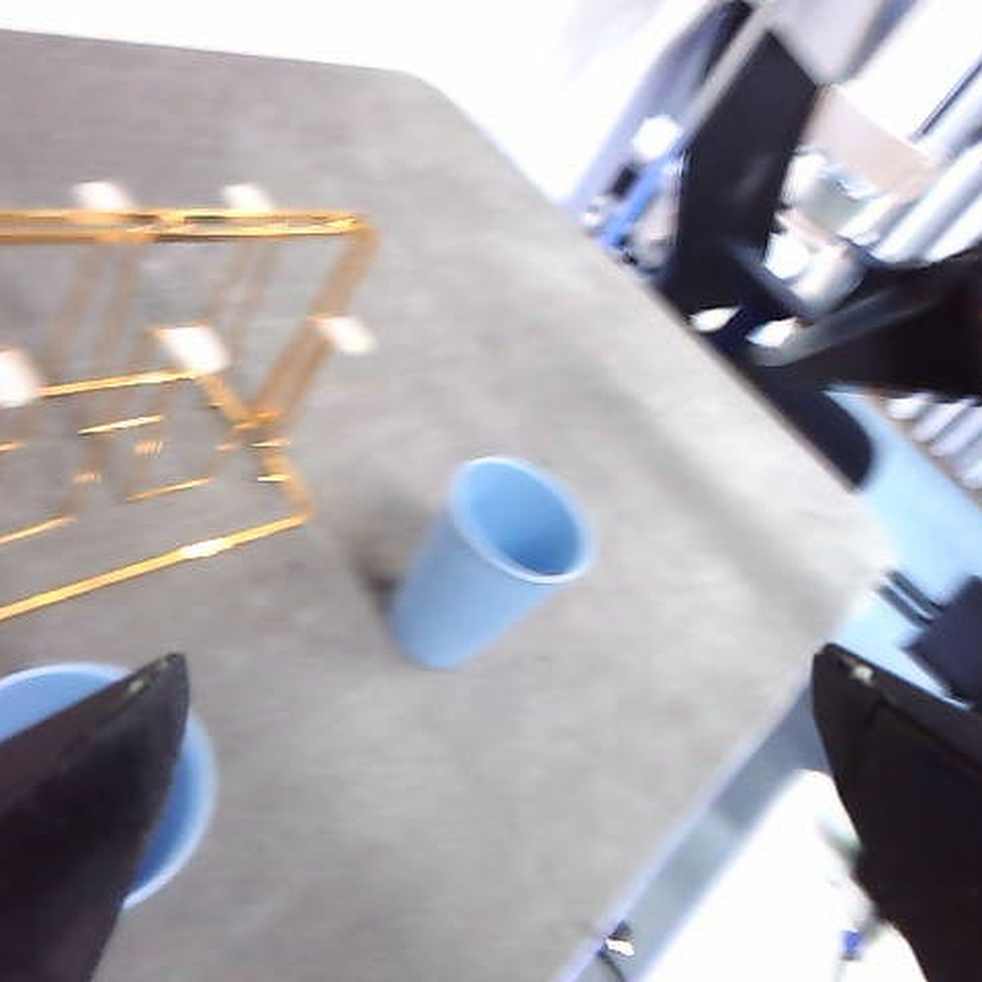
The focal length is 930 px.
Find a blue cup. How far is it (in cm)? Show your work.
Position in the image: (483, 557)
Opposite edges: (442, 511), (520, 616)
Size in pixels = sqrt((520 - 442)^2 + (616 - 511)^2) = 131 px
True size ≈ 6.7 cm
Depth = focal length * true size / size in pixels = 930 * 6.7 / 131 = 47.6 cm
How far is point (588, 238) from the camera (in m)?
1.045
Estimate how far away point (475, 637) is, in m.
0.495
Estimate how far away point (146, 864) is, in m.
0.286
